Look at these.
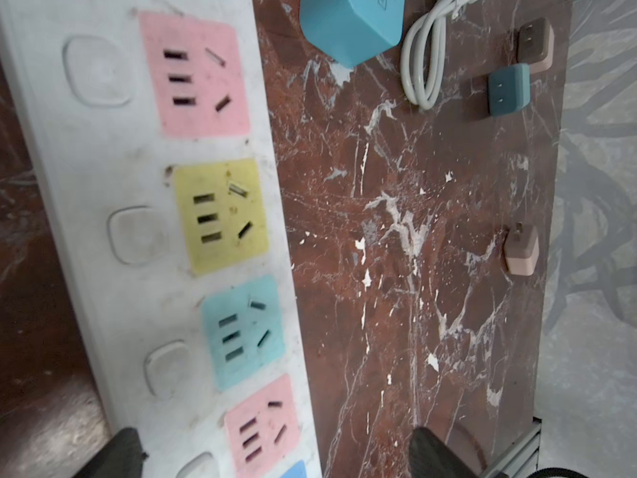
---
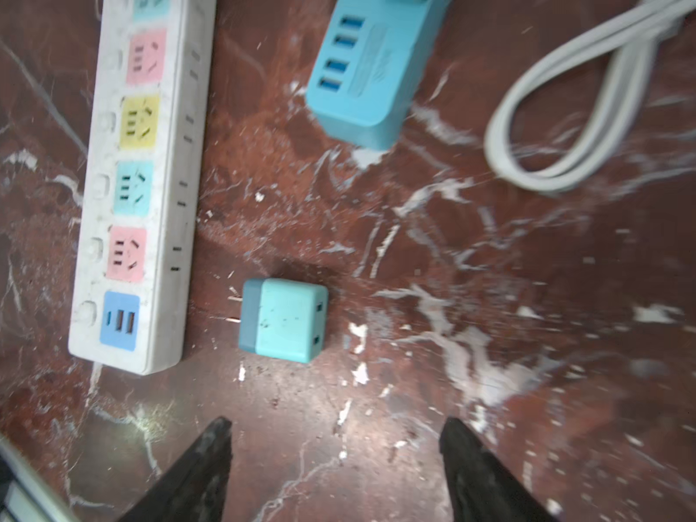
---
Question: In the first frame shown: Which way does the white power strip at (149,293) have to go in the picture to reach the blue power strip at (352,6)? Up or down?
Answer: up

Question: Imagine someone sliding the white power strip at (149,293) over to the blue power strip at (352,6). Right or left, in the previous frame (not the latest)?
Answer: right

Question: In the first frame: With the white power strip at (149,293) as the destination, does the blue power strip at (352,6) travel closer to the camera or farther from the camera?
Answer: closer

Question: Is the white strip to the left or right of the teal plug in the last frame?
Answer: left

